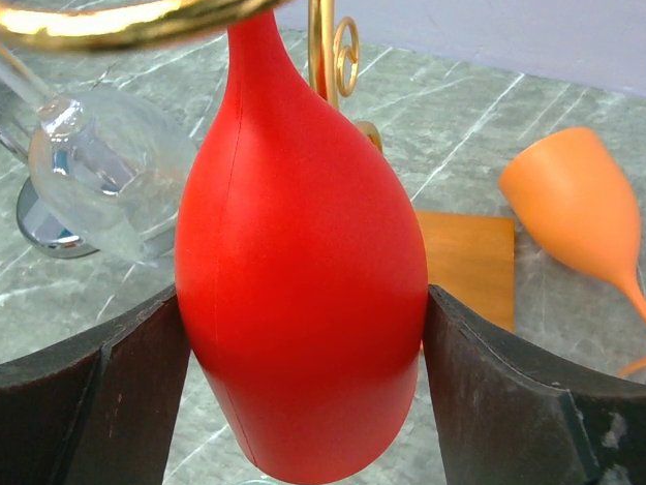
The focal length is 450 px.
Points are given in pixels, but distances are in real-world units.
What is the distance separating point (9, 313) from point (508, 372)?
1.634ft

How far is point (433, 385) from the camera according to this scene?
0.130 meters

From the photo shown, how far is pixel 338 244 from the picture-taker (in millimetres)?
99

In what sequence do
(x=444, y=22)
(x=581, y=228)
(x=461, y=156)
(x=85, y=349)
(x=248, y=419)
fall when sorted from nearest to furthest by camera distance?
(x=85, y=349), (x=248, y=419), (x=581, y=228), (x=461, y=156), (x=444, y=22)

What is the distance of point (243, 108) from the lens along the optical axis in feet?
0.297

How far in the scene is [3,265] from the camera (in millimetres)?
468

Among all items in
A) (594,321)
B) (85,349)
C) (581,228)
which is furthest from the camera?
(594,321)

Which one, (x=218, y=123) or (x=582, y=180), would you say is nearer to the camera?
(x=218, y=123)

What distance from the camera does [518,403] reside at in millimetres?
73

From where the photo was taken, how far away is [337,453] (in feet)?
0.426

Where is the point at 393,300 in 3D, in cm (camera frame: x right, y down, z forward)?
(1.7, 1.4, 11.0)

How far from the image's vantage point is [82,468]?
8.0 cm

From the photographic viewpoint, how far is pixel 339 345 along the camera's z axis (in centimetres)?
10.7

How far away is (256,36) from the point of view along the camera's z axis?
0.274 ft

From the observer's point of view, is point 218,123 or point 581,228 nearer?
point 218,123

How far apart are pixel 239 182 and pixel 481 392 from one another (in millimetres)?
65

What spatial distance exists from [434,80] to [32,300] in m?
0.473

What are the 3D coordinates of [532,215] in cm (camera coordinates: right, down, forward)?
(16.2, -2.1, 34.3)

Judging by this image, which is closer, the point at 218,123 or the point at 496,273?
the point at 218,123

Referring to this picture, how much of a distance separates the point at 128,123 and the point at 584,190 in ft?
0.986

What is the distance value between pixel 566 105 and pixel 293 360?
0.447m

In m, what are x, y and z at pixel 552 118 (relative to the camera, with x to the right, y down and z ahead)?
(0.226, -0.122, 0.436)

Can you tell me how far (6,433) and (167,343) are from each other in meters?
0.059
